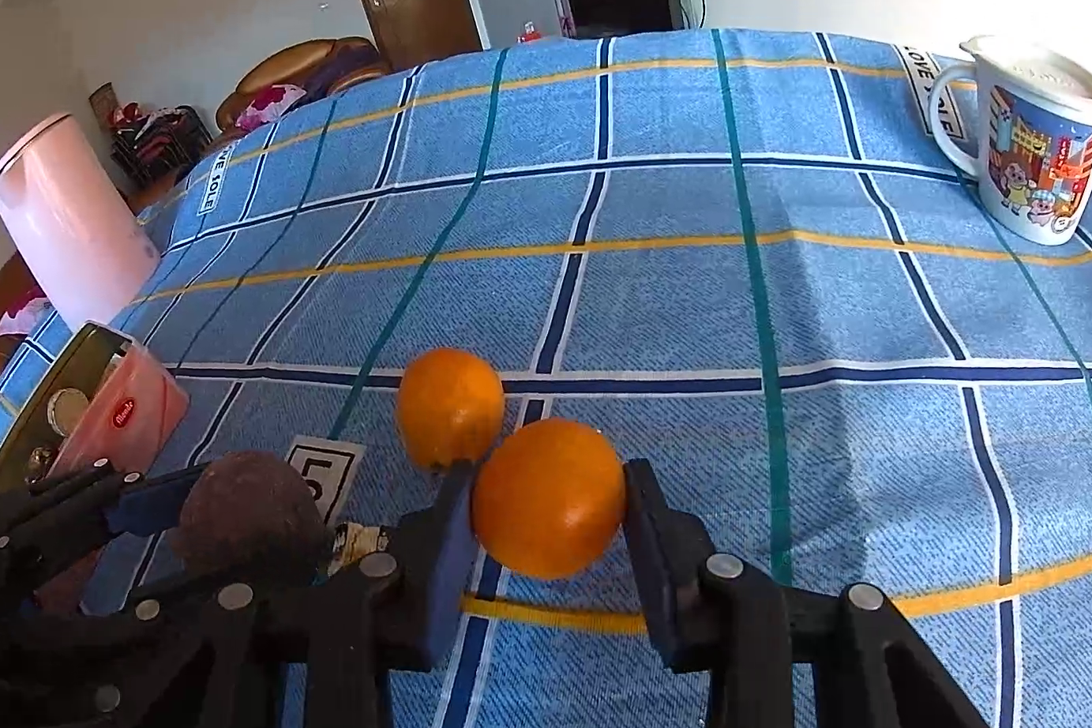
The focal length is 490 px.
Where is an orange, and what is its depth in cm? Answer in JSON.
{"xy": [546, 507], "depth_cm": 10.2}
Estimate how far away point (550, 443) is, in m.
0.111
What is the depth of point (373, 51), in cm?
296.2
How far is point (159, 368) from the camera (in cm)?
19.4
